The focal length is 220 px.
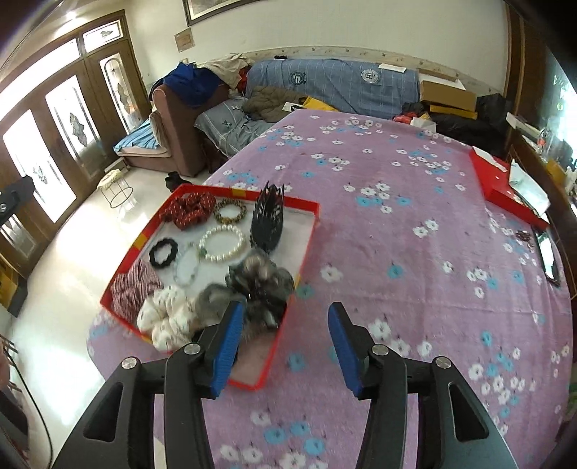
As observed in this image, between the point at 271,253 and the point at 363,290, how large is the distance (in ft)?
0.43

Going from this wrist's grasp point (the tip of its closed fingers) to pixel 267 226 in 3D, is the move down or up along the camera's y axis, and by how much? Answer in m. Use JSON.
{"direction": "up", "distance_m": 0.067}

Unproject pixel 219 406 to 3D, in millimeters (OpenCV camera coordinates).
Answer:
(-72, 171, 189)

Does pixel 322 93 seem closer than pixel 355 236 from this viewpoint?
No

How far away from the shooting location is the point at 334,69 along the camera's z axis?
1209 mm

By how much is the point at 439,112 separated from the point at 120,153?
128.77 inches

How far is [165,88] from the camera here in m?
1.13

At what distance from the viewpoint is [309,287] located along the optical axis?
0.27 meters

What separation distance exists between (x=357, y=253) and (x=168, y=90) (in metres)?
1.74

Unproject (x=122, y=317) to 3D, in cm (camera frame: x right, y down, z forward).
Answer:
(-22.3, 9.4, 23.2)

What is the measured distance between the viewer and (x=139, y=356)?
22.0 cm

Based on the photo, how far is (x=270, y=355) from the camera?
0.668 ft

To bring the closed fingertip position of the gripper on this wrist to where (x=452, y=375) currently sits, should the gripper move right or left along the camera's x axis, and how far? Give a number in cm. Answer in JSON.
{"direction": "right", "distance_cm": 6.0}

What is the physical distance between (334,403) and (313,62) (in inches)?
76.88

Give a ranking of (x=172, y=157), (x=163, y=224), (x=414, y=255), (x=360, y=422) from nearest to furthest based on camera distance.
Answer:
(x=360, y=422)
(x=414, y=255)
(x=163, y=224)
(x=172, y=157)

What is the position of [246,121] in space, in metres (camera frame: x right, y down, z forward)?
(-0.300, -0.997, 1.507)

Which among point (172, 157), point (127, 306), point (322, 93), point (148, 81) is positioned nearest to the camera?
point (127, 306)

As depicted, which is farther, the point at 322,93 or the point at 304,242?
the point at 322,93

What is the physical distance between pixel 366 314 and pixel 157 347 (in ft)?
0.79

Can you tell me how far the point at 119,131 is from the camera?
7.453 feet

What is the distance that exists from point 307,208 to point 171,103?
1.64 meters

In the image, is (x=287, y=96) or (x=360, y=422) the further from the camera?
(x=287, y=96)

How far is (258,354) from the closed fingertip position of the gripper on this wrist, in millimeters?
127

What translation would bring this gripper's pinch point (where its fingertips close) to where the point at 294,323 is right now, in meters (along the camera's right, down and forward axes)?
(0.009, 0.050, 0.117)

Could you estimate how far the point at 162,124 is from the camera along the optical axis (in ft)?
4.61

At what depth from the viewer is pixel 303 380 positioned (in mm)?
205

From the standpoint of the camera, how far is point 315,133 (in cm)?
53.1
